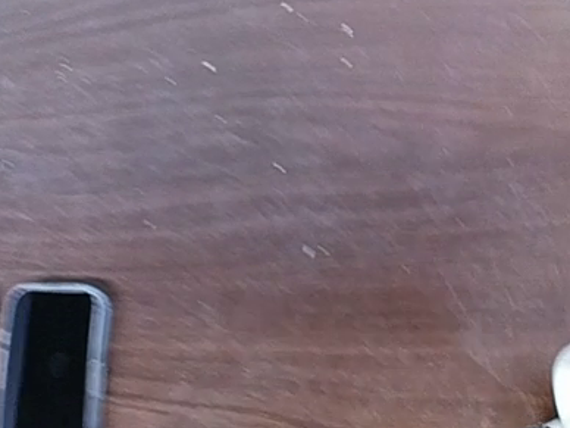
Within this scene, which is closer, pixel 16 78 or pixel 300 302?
pixel 300 302

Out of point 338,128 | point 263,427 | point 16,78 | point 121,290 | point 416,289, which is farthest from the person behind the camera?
point 16,78

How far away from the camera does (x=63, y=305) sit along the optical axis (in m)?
0.301

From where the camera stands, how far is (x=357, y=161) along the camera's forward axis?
1.064ft

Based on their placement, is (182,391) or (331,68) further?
(331,68)

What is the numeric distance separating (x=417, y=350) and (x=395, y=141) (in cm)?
13.9

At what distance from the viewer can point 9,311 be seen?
304mm

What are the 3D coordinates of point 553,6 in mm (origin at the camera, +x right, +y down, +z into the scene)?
(238, -184, 372)

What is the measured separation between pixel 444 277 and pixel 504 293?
39 millimetres

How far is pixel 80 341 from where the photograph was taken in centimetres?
28.9

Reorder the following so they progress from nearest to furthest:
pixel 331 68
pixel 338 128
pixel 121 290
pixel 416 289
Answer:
pixel 416 289 → pixel 121 290 → pixel 338 128 → pixel 331 68

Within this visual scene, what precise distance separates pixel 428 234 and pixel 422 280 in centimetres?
3.0

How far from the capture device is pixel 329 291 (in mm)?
289

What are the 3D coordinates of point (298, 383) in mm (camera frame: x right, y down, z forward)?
(7, 94, 268)

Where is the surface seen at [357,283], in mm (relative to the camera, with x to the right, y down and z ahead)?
(43, 41, 289)

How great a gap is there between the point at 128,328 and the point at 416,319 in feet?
0.566

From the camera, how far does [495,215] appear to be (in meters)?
0.296

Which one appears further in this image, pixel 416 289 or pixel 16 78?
pixel 16 78

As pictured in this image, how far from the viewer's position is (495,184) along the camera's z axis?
0.305m

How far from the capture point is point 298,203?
0.316 meters

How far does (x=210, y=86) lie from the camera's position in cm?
36.7

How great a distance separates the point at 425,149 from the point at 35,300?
0.923 feet

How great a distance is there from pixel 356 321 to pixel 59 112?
285mm
